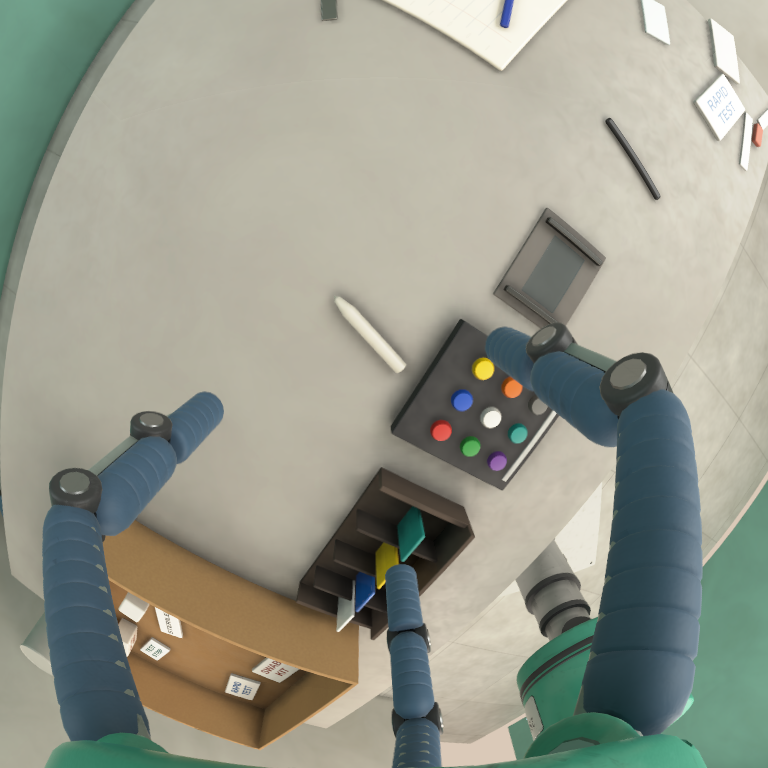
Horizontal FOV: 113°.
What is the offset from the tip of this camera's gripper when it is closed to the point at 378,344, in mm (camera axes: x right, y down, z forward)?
(0, -75, 276)

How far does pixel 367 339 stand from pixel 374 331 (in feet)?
0.04

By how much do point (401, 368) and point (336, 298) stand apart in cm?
10.9

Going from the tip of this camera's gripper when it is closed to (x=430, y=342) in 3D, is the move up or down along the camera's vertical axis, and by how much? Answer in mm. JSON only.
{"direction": "up", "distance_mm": 80}

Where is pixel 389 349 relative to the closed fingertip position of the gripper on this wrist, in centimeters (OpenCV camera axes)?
(1.3, -7.0, 28.0)

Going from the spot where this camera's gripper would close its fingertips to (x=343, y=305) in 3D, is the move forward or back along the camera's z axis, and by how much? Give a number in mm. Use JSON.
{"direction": "forward", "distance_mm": 263}

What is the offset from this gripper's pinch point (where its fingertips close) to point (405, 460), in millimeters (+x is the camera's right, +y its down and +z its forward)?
(35, 70, 341)

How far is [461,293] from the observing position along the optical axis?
44.1cm

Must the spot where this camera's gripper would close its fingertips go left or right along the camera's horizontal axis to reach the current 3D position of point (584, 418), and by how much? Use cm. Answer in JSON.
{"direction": "right", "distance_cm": 5.0}

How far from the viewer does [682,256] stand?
429 millimetres

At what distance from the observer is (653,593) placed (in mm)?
36

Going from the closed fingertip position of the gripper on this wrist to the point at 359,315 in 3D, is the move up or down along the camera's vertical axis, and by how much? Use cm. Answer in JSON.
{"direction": "up", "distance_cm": 10.7}

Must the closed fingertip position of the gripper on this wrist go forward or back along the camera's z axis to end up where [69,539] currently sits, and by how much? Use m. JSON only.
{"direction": "back", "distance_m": 0.104}

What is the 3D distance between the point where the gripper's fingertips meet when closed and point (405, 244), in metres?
0.32

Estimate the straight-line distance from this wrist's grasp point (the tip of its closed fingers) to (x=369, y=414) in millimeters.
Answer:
319

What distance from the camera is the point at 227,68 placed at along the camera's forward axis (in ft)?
1.11

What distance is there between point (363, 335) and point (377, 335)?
0.02 m

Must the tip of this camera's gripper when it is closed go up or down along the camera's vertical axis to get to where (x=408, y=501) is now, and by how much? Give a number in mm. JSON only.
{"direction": "down", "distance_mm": 115}

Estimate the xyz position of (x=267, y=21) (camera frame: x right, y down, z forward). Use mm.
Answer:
(-144, -449, 320)

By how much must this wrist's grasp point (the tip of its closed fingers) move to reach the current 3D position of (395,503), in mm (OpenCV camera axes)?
(22, 133, 352)
